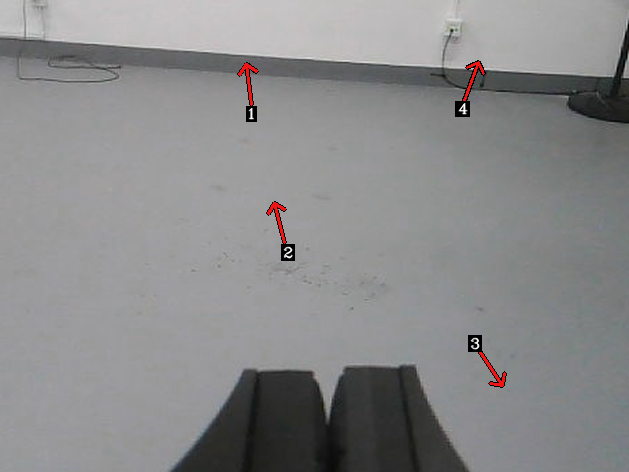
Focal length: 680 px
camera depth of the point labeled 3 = 1.5 m
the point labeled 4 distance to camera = 3.6 m
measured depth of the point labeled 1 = 3.6 m
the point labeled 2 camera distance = 2.3 m
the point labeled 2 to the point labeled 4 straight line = 1.8 m
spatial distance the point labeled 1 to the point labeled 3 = 2.6 m
